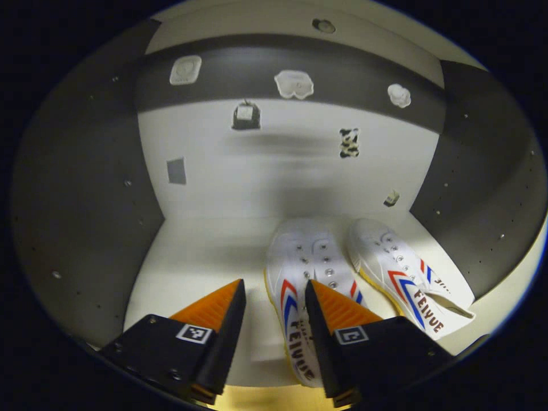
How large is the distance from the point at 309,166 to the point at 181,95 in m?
0.23

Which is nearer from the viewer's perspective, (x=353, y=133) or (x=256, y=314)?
(x=256, y=314)

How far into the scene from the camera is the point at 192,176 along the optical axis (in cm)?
26.7

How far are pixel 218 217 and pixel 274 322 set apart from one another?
0.21 metres

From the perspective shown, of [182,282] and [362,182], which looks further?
[362,182]

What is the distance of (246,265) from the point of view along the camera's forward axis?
0.21m

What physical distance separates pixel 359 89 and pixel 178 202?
13.88 inches

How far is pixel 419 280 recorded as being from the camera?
0.448 ft

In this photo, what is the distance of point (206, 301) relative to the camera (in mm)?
103

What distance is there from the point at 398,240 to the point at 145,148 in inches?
15.73

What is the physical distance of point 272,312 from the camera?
157 mm

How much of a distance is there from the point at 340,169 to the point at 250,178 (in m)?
0.14

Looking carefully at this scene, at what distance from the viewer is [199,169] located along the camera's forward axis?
0.857 ft

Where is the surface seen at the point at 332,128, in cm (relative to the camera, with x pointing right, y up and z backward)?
(8.2, 12.5, -22.8)

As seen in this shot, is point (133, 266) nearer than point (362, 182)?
Yes

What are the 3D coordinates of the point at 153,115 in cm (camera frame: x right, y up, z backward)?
(-17.6, 14.9, -19.1)

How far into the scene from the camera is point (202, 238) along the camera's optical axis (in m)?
0.25

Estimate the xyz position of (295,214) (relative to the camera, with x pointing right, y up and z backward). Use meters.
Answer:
(0.040, -0.018, -0.327)

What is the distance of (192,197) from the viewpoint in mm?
289

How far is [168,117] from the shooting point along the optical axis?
20.1 centimetres

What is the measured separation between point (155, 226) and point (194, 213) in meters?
0.08
